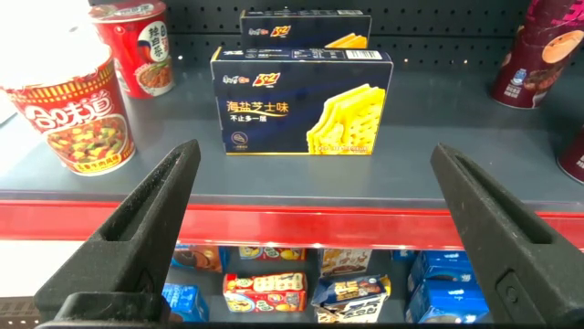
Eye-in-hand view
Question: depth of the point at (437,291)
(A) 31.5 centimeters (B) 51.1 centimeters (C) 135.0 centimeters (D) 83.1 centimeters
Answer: B

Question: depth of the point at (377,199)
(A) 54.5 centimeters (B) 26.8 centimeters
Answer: B

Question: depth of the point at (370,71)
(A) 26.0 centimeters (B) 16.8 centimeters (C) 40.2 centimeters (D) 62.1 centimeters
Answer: A

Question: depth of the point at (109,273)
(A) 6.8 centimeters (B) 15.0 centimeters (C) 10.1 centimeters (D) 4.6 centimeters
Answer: A

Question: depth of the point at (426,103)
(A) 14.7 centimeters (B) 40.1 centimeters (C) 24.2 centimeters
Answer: B

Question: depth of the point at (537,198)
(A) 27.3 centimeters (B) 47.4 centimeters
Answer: A

